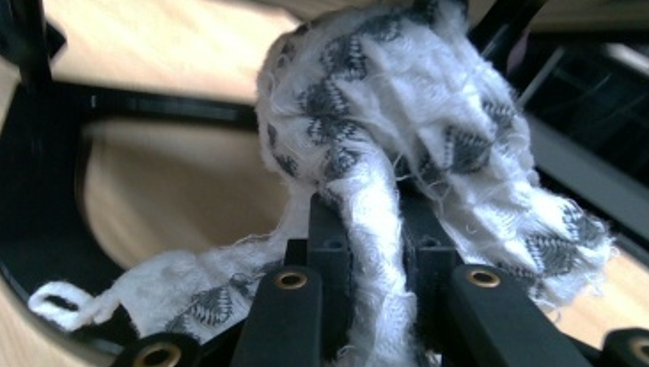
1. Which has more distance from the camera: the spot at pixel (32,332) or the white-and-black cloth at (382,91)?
the spot at pixel (32,332)
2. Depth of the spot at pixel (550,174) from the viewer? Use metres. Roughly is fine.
1.52 m
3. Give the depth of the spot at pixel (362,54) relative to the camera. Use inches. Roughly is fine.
4 in
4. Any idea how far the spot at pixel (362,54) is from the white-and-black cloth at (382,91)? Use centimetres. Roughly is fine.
1 cm
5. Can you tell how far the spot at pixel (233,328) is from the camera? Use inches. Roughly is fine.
3 in
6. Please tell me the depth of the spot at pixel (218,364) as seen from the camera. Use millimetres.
62 mm
